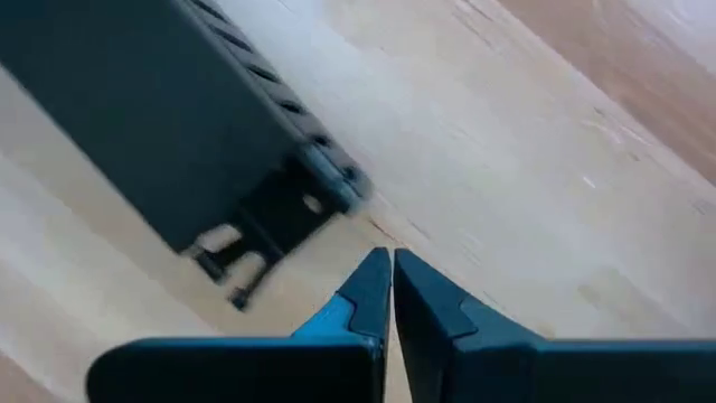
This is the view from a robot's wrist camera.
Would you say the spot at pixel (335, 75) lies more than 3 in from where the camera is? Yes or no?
yes
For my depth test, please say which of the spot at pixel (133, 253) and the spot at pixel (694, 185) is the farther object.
spot at pixel (133, 253)
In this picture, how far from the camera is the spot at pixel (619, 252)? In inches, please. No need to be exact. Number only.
5
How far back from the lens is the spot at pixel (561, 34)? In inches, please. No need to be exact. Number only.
5
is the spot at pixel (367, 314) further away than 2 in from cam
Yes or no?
yes
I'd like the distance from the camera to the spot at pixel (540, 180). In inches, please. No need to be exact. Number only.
5
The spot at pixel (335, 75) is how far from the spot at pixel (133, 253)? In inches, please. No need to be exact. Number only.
5
